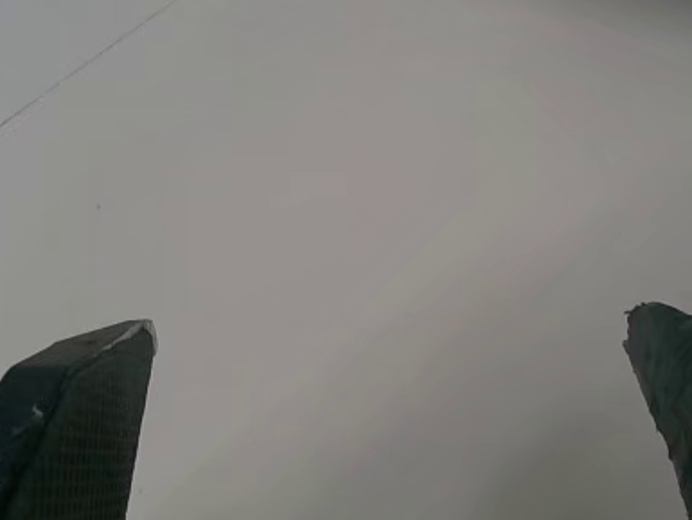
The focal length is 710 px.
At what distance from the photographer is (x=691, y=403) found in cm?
8.5

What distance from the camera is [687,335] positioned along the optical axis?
0.284ft

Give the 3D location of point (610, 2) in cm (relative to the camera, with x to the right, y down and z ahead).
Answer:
(7.4, -7.2, 20.2)

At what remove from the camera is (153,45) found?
0.265 m

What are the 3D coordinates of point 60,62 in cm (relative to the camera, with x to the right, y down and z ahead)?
(-10.9, -7.5, 27.4)

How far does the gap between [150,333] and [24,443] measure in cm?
3.6

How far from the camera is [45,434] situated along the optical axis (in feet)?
0.214

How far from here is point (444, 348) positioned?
151 mm

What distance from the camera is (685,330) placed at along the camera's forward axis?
0.087 m

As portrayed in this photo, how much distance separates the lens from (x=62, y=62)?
0.274 metres

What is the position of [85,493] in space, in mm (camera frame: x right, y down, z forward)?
(-27, 24, 73)

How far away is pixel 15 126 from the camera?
0.870 ft

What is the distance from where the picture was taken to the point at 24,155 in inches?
10.12
